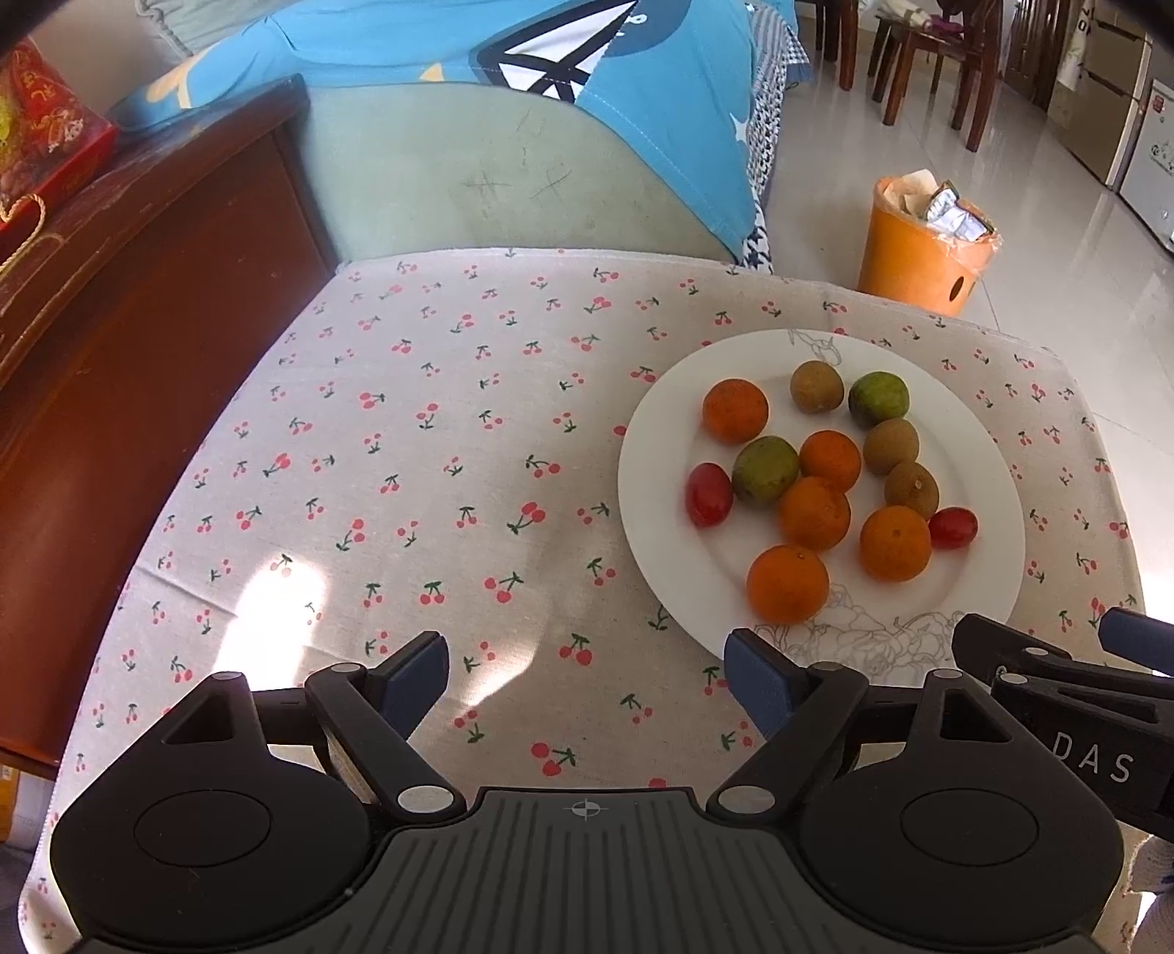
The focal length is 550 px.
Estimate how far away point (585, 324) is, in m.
0.322
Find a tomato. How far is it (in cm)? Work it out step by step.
Pixel: (706, 488)
Endpoints: (709, 462), (709, 526)
Size in the image = 526 - 462 = 64 px
True size ~ 2.8 cm
Distance = focal length * true size / size in the image = 550 * 2.8 / 64 = 24.1 cm
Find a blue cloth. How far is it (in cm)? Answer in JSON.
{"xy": [670, 78], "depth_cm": 23.3}
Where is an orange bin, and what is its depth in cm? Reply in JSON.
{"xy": [927, 269], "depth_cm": 58.3}
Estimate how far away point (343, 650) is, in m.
0.221
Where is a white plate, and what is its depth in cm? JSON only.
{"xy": [886, 630], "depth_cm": 20.3}
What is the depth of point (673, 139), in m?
0.265
